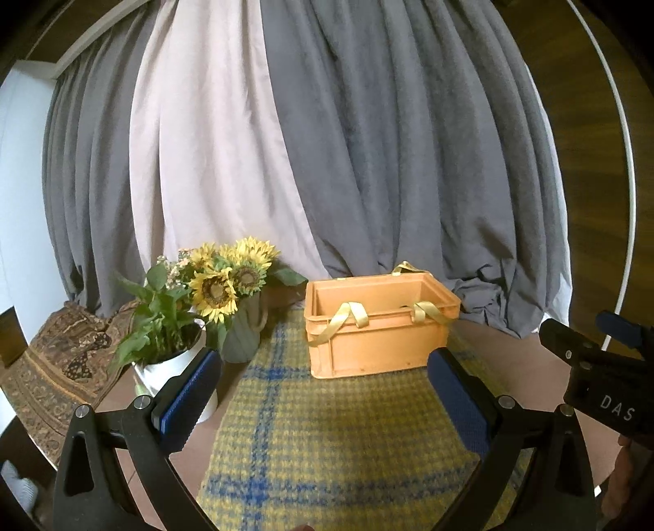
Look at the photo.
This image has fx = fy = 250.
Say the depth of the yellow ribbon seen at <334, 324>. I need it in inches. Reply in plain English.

The photo places the yellow ribbon seen at <334, 324> at a depth of 15.9 inches.

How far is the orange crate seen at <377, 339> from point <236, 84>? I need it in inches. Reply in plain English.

The distance of the orange crate seen at <377, 339> from point <236, 84> is about 25.5 inches.

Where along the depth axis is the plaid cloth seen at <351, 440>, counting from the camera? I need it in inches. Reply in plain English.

The depth at the plaid cloth seen at <351, 440> is 12.4 inches.

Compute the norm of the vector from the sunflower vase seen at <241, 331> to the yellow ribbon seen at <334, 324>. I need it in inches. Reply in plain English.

The sunflower vase seen at <241, 331> and the yellow ribbon seen at <334, 324> are 8.3 inches apart.

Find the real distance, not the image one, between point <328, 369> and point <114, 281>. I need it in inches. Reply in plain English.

The real-world distance between point <328, 369> and point <114, 281> is approximately 27.9 inches.

